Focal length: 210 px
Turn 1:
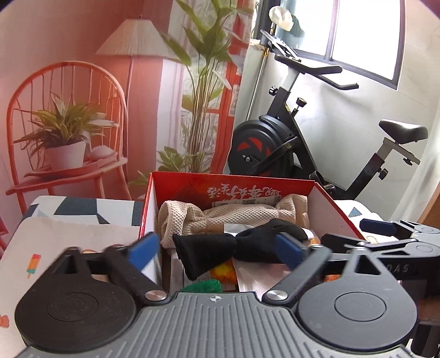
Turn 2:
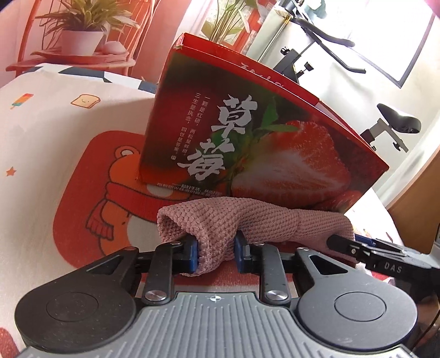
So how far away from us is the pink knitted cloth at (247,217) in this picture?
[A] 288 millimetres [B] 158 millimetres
B
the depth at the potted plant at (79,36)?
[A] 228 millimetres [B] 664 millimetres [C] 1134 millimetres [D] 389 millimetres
D
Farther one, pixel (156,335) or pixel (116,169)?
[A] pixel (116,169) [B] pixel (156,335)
A
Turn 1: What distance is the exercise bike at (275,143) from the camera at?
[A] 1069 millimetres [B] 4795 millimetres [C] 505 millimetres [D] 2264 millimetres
A
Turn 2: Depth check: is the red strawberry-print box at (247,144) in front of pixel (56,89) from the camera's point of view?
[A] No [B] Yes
B
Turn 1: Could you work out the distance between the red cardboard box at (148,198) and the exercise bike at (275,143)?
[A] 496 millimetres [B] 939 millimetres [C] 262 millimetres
B
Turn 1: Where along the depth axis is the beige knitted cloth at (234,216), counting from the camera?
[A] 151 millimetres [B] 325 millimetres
B
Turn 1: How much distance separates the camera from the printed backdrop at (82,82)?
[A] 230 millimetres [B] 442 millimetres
B
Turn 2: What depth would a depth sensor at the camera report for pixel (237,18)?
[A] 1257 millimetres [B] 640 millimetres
B
